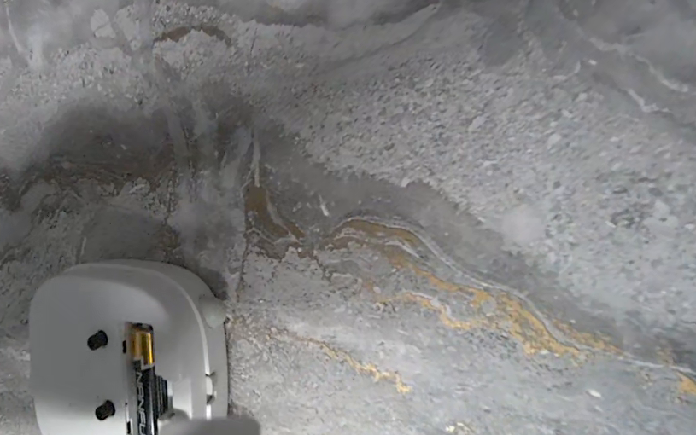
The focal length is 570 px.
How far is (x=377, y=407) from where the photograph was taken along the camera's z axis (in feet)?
0.78

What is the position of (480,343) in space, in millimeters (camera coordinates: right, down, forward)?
(43, 42, 226)

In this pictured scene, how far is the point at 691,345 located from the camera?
21.1 centimetres

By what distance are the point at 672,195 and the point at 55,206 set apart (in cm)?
25.2

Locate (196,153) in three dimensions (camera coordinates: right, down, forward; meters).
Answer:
(-0.067, -0.027, 0.250)

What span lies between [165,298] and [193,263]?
34mm

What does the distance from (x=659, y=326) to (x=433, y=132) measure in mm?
86

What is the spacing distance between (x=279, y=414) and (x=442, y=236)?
0.10m

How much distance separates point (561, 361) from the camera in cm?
22.0

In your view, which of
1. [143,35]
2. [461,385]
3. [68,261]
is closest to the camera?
[461,385]

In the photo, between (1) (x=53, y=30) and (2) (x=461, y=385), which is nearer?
(2) (x=461, y=385)

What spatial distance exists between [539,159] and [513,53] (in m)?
0.03

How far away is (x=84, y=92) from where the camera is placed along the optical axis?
0.26 meters

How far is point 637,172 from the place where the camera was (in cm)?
21.1

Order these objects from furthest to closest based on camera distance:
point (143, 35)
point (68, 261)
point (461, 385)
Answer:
point (68, 261)
point (143, 35)
point (461, 385)

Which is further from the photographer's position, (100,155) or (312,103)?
(100,155)

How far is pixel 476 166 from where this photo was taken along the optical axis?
0.22 m

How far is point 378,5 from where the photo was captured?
0.737 ft

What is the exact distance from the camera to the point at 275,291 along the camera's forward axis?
0.807 ft

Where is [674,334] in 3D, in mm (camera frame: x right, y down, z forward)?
(92, 33, 212)

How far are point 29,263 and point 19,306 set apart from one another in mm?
27

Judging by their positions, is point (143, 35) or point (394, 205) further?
point (143, 35)

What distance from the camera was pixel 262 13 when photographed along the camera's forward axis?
23.6 cm
